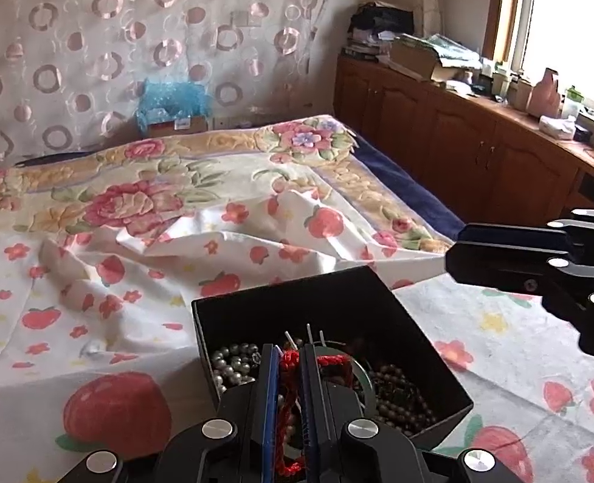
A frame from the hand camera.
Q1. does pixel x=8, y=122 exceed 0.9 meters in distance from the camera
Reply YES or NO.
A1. YES

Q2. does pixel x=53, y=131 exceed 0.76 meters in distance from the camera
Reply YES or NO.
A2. YES

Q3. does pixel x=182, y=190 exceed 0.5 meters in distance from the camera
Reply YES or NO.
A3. YES

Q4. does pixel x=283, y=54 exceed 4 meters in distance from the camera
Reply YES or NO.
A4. NO

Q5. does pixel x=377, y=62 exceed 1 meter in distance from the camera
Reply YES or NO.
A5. YES

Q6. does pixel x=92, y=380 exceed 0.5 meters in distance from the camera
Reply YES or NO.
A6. NO

